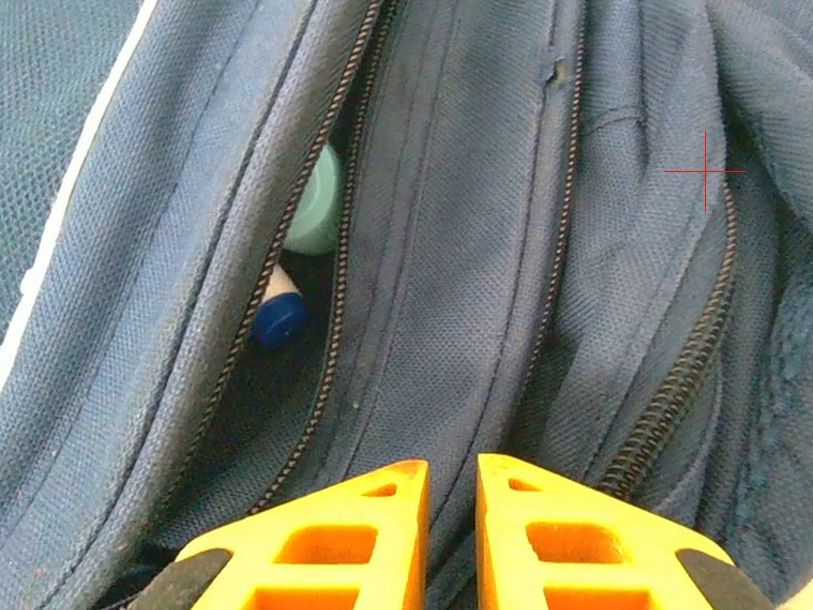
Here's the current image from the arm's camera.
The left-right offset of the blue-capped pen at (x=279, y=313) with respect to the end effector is 37 millimeters left.
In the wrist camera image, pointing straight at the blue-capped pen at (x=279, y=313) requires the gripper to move up.
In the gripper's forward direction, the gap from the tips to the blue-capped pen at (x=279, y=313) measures 31 millimeters.
